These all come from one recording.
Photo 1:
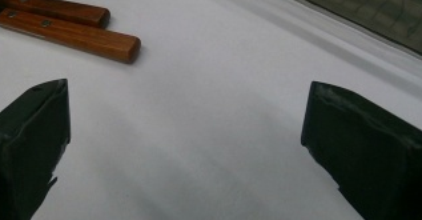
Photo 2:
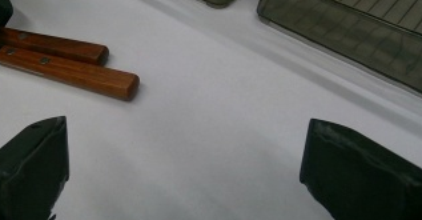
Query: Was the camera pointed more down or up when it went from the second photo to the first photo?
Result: down
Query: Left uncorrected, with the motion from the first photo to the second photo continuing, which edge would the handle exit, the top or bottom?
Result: bottom
